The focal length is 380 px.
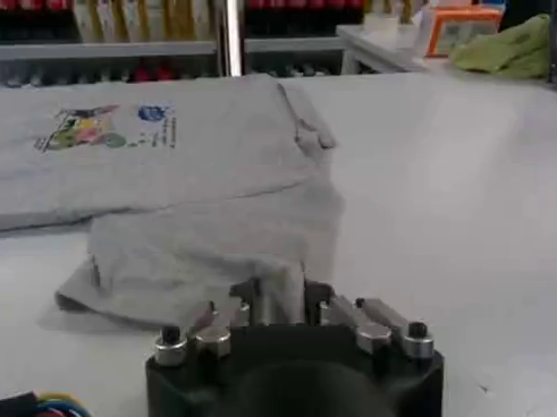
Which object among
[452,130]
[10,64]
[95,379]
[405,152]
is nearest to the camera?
[95,379]

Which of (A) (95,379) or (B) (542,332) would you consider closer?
(A) (95,379)

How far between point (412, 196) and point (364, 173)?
4.1cm

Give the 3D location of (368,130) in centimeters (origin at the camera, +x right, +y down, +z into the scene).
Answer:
(8.5, -7.4, 36.0)

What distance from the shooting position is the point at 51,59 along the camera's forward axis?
120.8 centimetres

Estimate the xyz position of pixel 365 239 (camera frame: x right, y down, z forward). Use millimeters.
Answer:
(55, 20, 239)

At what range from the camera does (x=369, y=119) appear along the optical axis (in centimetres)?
37.9

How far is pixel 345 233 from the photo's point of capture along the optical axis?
0.243 m

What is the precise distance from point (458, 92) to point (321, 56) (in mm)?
1016

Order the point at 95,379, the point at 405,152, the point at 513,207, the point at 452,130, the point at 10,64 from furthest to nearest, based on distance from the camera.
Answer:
1. the point at 10,64
2. the point at 452,130
3. the point at 405,152
4. the point at 513,207
5. the point at 95,379

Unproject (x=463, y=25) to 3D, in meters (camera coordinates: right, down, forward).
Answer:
(0.351, -0.348, 0.719)

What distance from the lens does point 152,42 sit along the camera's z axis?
1.217m

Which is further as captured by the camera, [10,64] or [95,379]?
[10,64]

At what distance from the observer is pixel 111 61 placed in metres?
1.260

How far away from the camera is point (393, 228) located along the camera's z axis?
0.813 ft

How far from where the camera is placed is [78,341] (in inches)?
6.82

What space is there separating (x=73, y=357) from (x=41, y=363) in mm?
13

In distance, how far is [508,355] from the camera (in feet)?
0.586

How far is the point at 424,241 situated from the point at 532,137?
22.0cm

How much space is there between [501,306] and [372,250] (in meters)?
0.074

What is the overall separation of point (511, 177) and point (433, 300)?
0.542ft

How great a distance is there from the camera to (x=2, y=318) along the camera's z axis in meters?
0.180

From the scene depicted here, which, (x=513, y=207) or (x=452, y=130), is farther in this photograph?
(x=452, y=130)
